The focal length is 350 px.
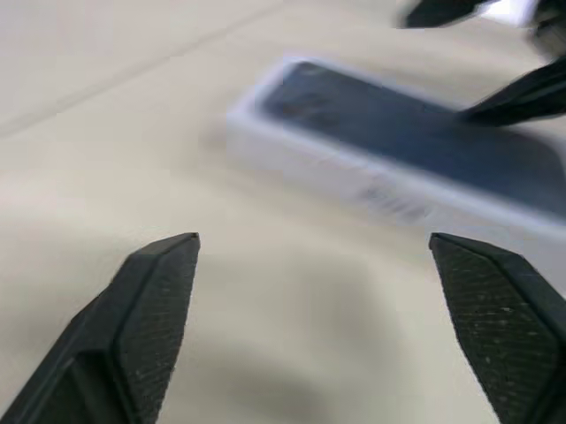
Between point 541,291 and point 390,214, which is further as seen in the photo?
point 390,214

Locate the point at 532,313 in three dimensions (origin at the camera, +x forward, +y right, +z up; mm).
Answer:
(61, 44, -18)

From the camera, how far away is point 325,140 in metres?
0.153

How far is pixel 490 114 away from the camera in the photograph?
0.549 feet

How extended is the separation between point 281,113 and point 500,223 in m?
0.106

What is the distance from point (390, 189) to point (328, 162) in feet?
0.094

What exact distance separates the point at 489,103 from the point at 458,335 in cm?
12.8

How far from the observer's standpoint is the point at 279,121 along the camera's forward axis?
0.159 meters

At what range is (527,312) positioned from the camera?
62 mm

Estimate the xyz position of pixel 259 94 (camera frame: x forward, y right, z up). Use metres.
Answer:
(0.172, -0.012, 0.059)

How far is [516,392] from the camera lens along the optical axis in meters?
0.064

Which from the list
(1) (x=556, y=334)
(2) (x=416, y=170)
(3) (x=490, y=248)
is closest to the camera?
(1) (x=556, y=334)

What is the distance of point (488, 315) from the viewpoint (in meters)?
0.073

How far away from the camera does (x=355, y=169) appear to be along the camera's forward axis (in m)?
0.148

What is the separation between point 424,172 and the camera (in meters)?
0.148

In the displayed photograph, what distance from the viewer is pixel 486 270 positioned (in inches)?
2.93

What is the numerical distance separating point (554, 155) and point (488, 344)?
15.3 cm

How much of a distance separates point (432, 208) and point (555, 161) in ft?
0.274

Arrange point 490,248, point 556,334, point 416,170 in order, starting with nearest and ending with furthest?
point 556,334
point 490,248
point 416,170

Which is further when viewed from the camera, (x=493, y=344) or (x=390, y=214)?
(x=390, y=214)

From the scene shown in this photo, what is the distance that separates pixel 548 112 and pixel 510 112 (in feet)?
0.047

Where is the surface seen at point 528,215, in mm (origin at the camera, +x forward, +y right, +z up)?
(143, 102, -1)
